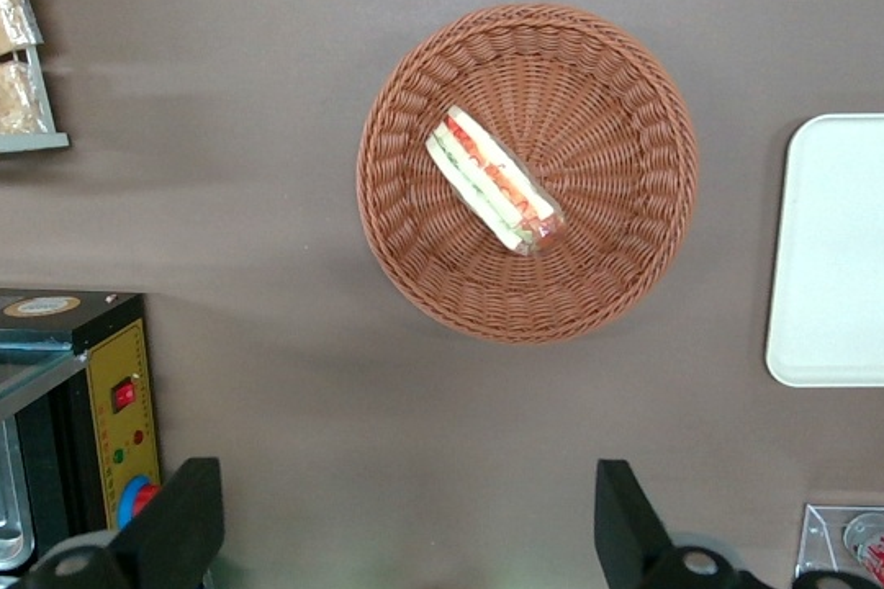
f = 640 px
How much reach is still needed along the approach axis to get level with the sandwich located at (493, 182) in metres? Roughly is fine.
Answer: 0.36
Left or right: which way must the jaws travel to line up with the sandwich located at (493, 182)?
Answer: right
